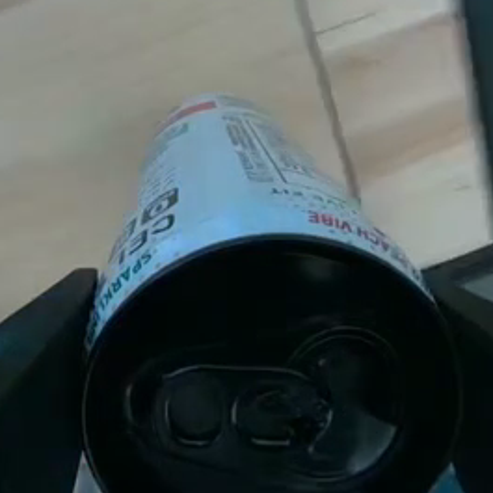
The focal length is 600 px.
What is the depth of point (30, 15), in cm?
22.6
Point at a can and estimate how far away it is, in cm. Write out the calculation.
Position in the image: (274, 400)
Edge pixels: (93, 307), (436, 307)
Span in the image = 436 - 93 = 343 px
True span: about 4.6 cm
Distance = focal length * true span / span in the image = 600 * 4.6 / 343 = 8.0 cm
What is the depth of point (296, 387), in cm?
7.8
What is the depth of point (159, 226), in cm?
9.0
